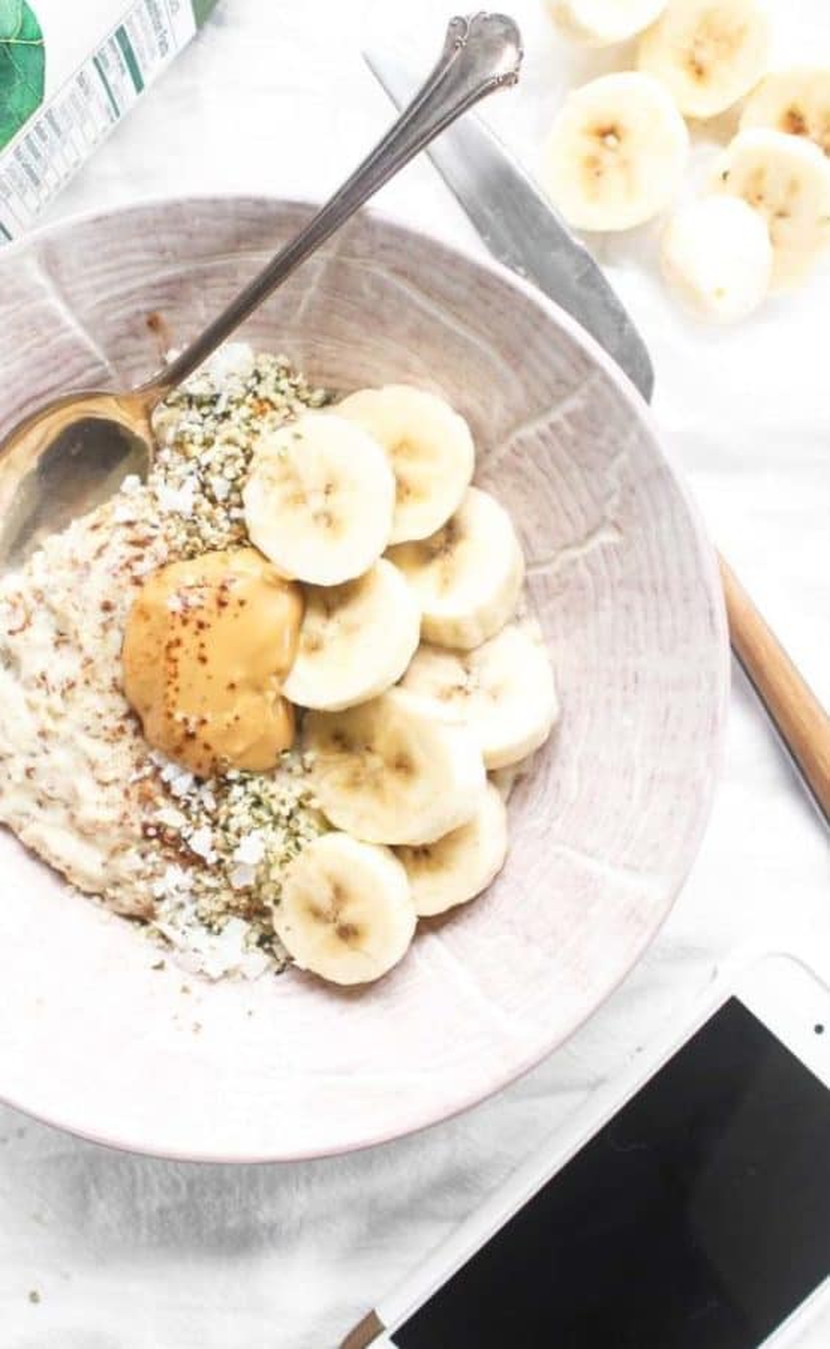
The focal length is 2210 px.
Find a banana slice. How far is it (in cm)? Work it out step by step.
Pixel: (394, 769)
Edge pixels: (304, 744), (480, 795)
Apparent size = sqrt((480 - 304)**2 + (795 - 744)**2) = 183 px
True size ~ 3.9 cm
Depth = focal length * true size / apparent size = 2210 * 3.9 / 183 = 47.1 cm
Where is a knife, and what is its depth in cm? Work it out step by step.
Pixel: (525, 228)
Edge pixels: (372, 48), (653, 384)
Apparent size = sqrt((653 - 372)**2 + (384 - 48)**2) = 438 px
True size ~ 10.0 cm
Depth = focal length * true size / apparent size = 2210 * 10.0 / 438 = 50.5 cm
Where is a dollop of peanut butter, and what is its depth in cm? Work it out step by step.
Pixel: (214, 660)
Edge pixels: (208, 774), (214, 555)
Apparent size = sqrt((214 - 208)**2 + (774 - 555)**2) = 219 px
True size ~ 4.6 cm
Depth = focal length * true size / apparent size = 2210 * 4.6 / 219 = 46.4 cm
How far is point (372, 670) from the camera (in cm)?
46.3
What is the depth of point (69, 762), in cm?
47.7
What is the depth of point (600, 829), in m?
0.481
